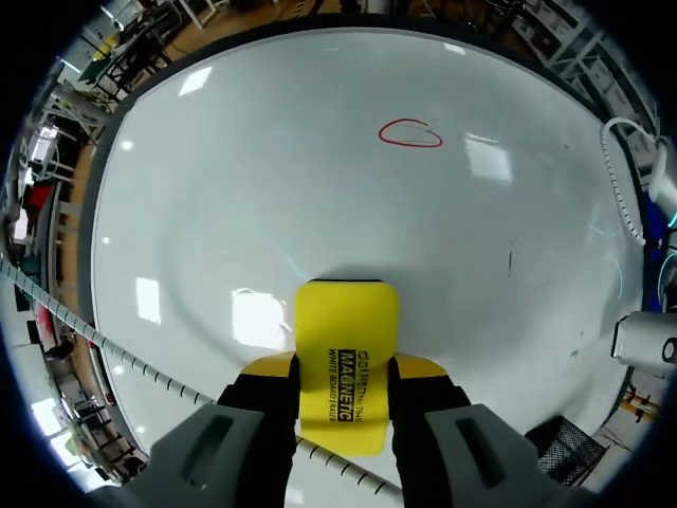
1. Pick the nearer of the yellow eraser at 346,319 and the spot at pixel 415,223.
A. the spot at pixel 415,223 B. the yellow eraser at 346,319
B
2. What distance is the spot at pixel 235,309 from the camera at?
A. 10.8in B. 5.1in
B
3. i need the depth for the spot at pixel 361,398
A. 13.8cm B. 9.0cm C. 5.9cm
B
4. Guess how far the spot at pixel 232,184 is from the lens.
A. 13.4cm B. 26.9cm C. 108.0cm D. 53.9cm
A
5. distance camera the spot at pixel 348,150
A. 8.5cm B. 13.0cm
B
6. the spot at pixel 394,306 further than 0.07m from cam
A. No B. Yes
B
